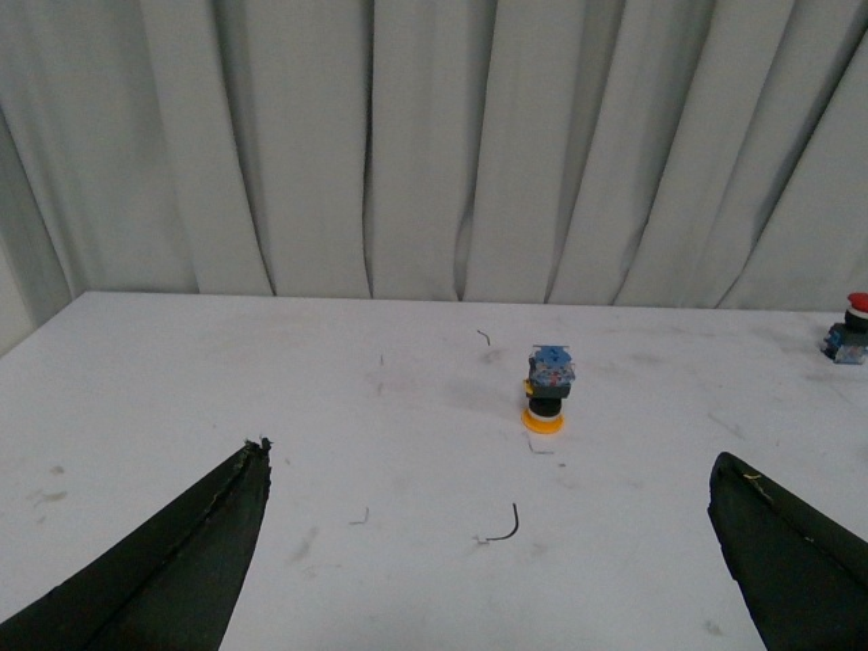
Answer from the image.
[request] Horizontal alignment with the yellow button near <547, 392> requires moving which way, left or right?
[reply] Right for the yellow button near <547, 392>.
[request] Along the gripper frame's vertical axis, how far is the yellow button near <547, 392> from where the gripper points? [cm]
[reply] The gripper should go 21.0 centimeters down.
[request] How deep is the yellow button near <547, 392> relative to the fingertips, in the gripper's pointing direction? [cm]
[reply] 30.4 centimeters more.
